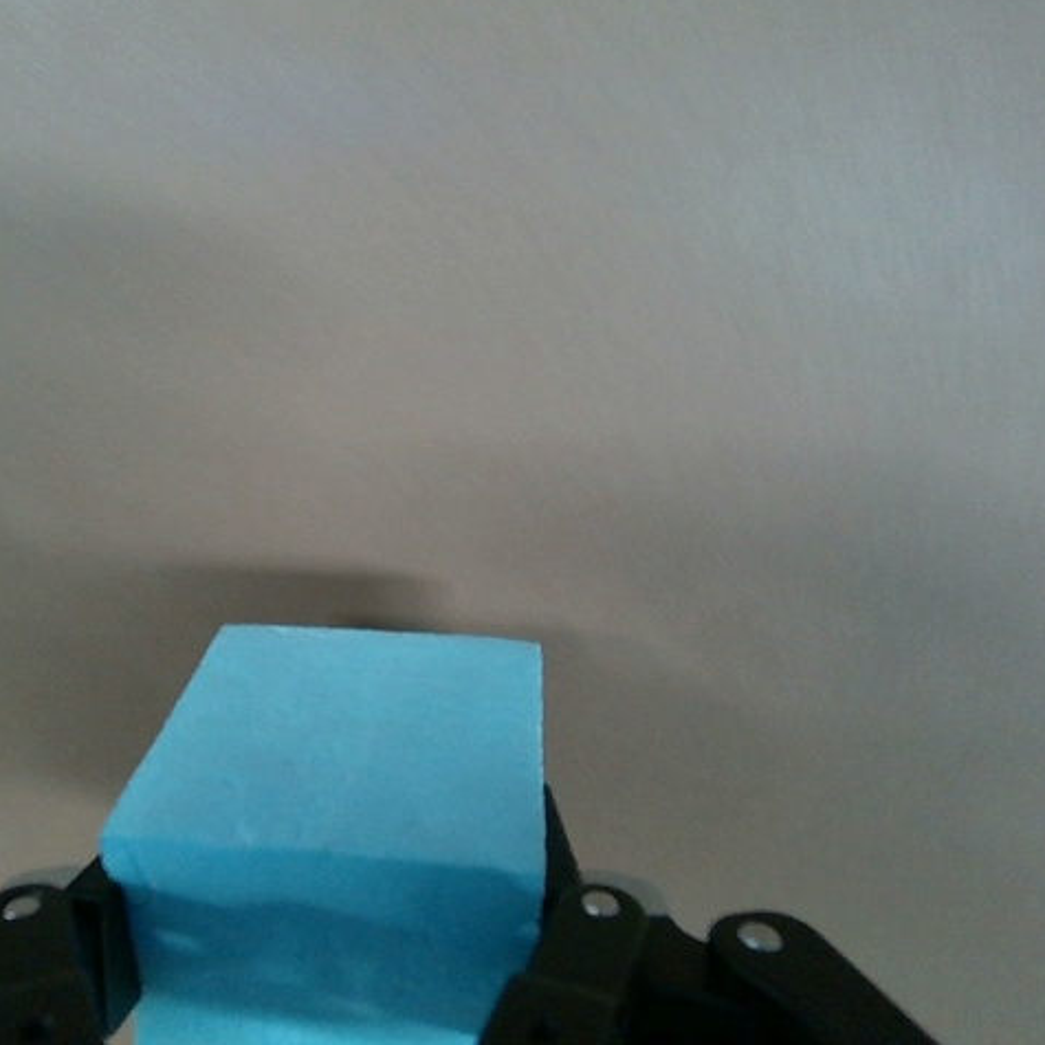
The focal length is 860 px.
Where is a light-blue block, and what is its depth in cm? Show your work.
Location: (322, 845)
Opposite edges: (104, 836), (542, 836)
Size in pixels = 542 - 104 = 438 px
Real size: about 6.1 cm
Depth = focal length * real size / size in pixels = 860 * 6.1 / 438 = 12.0 cm
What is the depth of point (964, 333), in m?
0.179
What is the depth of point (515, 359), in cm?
18.3
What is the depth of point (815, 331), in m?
0.179
